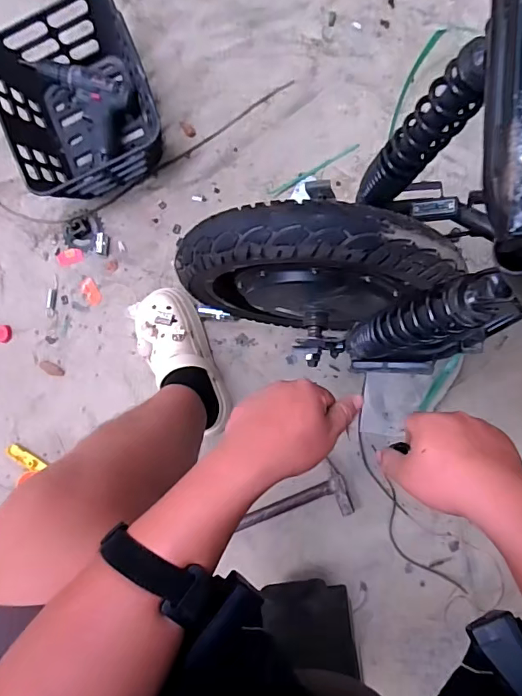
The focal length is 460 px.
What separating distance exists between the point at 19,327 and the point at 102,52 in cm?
59.1

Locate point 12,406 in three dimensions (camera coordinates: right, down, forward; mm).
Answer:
(-502, 123, 972)

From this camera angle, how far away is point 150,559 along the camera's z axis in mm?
299

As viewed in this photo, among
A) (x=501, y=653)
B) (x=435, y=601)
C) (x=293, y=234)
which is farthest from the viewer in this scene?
(x=435, y=601)

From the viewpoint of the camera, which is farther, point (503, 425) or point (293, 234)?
point (503, 425)

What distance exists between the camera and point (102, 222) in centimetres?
99.2

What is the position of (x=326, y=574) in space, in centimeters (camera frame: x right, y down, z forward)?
(12.0, 41.7, 80.4)

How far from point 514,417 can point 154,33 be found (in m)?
1.053

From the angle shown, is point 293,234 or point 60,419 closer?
point 293,234

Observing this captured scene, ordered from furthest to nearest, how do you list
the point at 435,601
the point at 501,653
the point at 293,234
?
the point at 435,601
the point at 293,234
the point at 501,653

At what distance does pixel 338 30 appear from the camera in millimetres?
969

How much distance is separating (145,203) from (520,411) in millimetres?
829

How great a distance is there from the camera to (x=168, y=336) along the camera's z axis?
83.9cm

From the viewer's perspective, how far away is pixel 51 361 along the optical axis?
96.9 centimetres

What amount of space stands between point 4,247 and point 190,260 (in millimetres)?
656

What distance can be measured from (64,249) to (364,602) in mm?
912

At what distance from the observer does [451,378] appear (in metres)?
0.799

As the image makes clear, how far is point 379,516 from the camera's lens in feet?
2.647

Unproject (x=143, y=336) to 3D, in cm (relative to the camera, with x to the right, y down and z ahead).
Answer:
(-20.9, -1.7, 86.2)

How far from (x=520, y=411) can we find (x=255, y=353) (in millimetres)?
501

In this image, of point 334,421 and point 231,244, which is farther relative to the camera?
point 231,244

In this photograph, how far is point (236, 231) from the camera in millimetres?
511

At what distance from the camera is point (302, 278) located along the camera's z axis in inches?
23.88
